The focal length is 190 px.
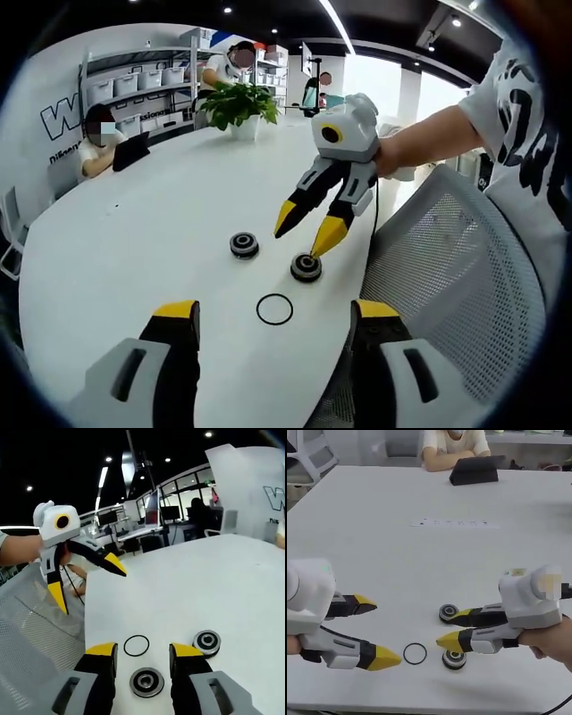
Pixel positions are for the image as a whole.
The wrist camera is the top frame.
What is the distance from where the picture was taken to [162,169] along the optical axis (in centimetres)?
57.1

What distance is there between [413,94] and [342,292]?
19.324 feet

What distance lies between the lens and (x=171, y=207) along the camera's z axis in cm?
37.7

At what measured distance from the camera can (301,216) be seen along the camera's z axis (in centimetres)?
24.4

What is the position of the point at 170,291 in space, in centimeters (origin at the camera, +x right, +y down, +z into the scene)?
(-15.7, 10.3, 21.6)

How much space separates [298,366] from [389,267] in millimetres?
201

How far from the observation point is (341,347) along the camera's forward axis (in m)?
0.171

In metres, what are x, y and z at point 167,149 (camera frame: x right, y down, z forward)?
(-0.590, -0.349, 0.790)

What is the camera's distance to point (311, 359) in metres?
0.162

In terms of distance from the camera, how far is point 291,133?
0.993 metres

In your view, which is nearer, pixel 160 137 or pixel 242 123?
pixel 242 123

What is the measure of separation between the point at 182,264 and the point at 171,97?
9.878ft

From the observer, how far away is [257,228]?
1.094 feet

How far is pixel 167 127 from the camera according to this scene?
6.063ft

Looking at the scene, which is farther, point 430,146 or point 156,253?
point 156,253

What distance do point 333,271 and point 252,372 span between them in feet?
0.583

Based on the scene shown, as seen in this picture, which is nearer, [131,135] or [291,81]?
[131,135]

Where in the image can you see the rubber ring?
[275,309]
